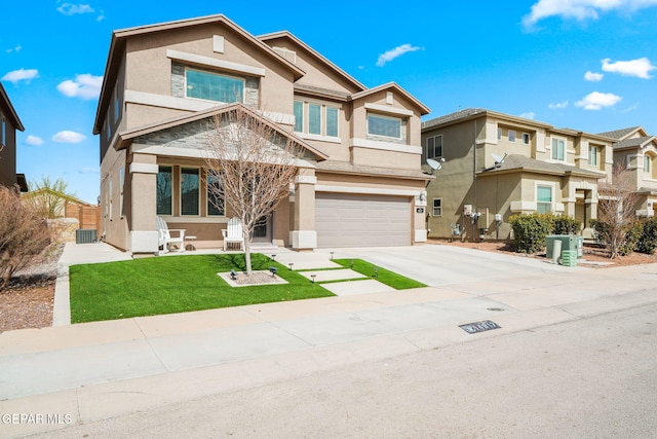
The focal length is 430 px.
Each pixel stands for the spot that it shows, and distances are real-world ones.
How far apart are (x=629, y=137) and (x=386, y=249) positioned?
27.2 metres

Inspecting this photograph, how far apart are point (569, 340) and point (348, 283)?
19.2 feet

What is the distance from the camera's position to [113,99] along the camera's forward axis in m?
19.3

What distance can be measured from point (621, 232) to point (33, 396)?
22.9 metres

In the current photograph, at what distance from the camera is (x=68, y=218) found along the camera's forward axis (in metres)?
27.6

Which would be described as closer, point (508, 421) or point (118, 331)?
point (508, 421)

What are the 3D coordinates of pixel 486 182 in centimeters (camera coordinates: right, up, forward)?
(887, 208, 2442)

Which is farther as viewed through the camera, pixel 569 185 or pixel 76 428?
pixel 569 185

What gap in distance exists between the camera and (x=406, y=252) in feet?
59.3

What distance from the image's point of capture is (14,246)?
29.9 feet

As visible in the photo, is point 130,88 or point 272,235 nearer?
point 130,88

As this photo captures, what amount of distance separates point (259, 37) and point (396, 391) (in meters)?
18.4

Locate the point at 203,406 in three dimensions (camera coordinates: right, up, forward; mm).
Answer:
(-1321, -1979, 4598)

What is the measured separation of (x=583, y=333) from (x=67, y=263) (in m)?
13.1

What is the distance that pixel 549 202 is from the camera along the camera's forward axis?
78.9 ft

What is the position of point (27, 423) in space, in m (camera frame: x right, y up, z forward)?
(-2.92, -1.97, 4.20)

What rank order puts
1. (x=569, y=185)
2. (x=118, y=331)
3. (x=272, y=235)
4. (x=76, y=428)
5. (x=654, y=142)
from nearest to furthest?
(x=76, y=428) < (x=118, y=331) < (x=272, y=235) < (x=569, y=185) < (x=654, y=142)

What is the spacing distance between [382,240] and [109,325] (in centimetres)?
1411

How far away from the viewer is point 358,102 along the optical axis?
20.0 meters

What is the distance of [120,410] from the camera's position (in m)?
4.49

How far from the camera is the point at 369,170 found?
19391 mm

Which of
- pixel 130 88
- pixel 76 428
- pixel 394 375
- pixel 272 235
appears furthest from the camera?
pixel 272 235

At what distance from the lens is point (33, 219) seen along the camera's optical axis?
953 centimetres
